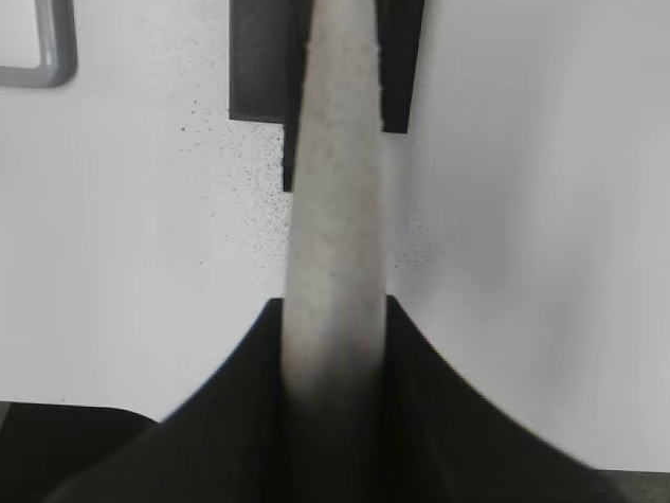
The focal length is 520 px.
**Question:** How far away does the point at x=312, y=232 sit from the point where this was shot?
**Answer:** 9.0 centimetres

**Question:** When you look at this picture and think about how far things are from the camera, which would you say is nearer, the point at x=581, y=286 or the pale knife handle located at x=332, y=187?
**Answer:** The pale knife handle located at x=332, y=187

**Question:** Is it the case that the point at x=120, y=102 lies farther from the camera than the point at x=337, y=168? (Y/N)
**Answer:** Y

**Question:** What's the distance between the pale knife handle located at x=332, y=187 and the point at x=566, y=417?
**Answer:** 26.7 centimetres

**Question:** From this vantage point, how far off is the point at x=347, y=457?
**Answer:** 8.6 centimetres

**Question:** I'm wondering how far the point at x=581, y=286 is from the point at x=221, y=388.
**Answer:** 23.2 centimetres

**Question:** Estimate the camera's range to the point at x=566, y=417.
**Answer:** 29.8 centimetres

**Question:** At what distance from the camera does the point at x=221, y=388 appear?
**Answer:** 8.2 centimetres

